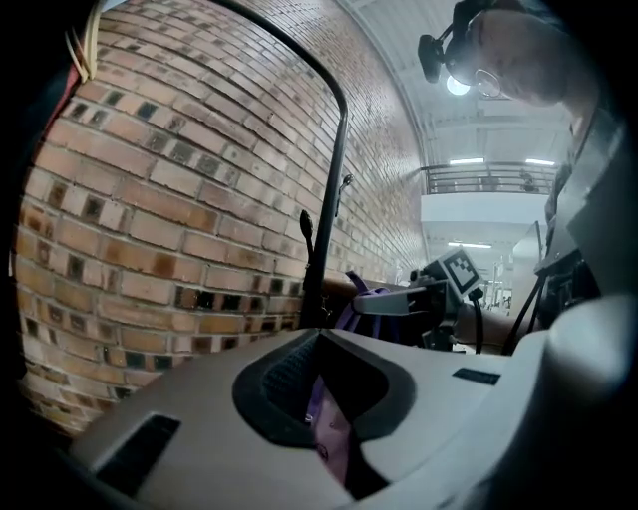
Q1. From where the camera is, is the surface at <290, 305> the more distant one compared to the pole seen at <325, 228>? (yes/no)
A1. yes

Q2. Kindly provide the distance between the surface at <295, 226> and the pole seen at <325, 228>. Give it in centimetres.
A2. Best guess: 26.5 cm.

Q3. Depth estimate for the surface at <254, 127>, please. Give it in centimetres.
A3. 34.1 cm, roughly.

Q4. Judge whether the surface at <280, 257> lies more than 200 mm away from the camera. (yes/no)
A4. yes

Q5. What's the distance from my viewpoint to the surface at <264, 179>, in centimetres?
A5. The depth is 39.2 cm.

